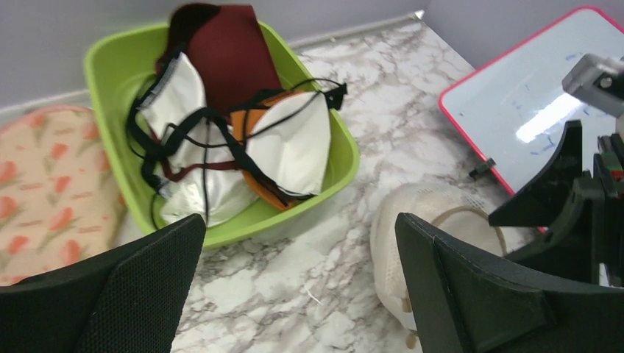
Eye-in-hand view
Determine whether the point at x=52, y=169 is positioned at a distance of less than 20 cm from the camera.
No.
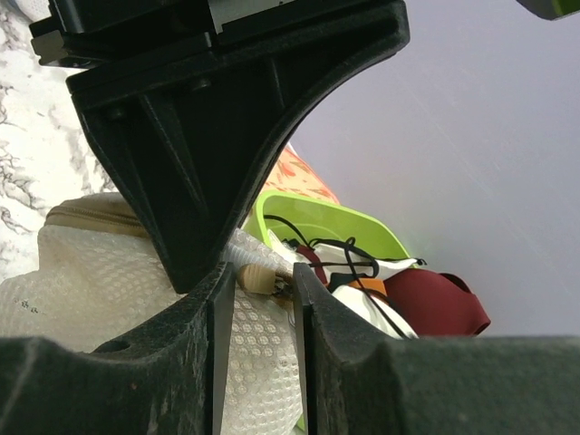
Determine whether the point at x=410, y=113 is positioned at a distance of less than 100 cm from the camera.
Yes.
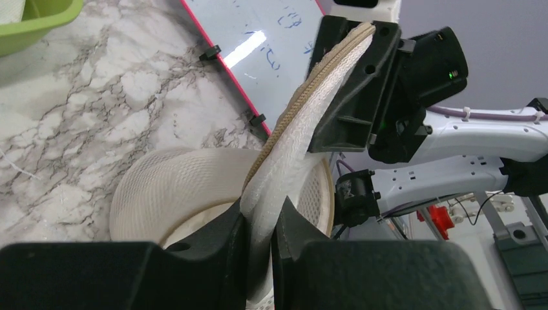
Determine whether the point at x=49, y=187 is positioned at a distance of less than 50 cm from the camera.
Yes.
